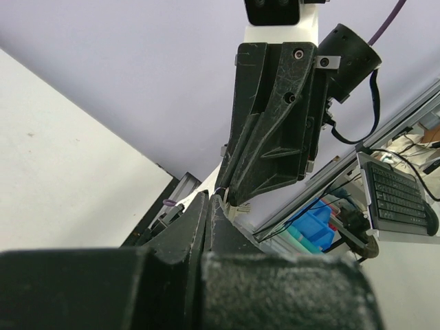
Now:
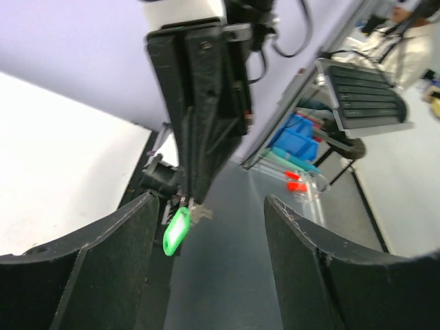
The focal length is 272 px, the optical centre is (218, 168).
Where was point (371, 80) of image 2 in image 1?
[405, 185]
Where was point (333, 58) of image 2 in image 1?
[373, 155]
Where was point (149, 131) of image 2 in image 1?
[170, 177]
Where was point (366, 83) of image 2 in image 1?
[400, 187]
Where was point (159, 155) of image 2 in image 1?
[180, 206]
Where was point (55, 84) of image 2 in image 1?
[98, 110]
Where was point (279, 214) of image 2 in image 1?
on the gripper
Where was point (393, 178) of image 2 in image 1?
[401, 288]
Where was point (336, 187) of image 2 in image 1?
hidden
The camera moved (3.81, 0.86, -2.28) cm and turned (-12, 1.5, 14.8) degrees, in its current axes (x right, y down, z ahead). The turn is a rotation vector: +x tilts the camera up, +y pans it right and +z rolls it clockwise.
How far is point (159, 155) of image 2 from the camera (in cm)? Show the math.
In image 1: (180, 206)
Lens distortion: small
Corrected for the turn = (180, 206) rotated by (12, -1.5, -14.8) degrees = (177, 159)
Parallax in x = 177 − 159 = 18 px
Pixels from centre = 177 − 218 = -41 px
Depth = (focal length × move right − pixels from centre × move ahead) ÷ parallax = (272 × 3.81 − (-41) × (-2.28)) ÷ 18 = (1036.32 − 93.48) ÷ 18 = 942.84 ÷ 18 = 52.4 cm
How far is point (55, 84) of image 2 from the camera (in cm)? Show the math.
In image 1: (98, 110)
Lens distortion: small
Corrected for the turn = (98, 110) rotated by (12, -1.5, -14.8) degrees = (63, 83)
Parallax in x = 63 − 55 = 8 px, too small to triangulate
Depth ≈ 76.1 cm
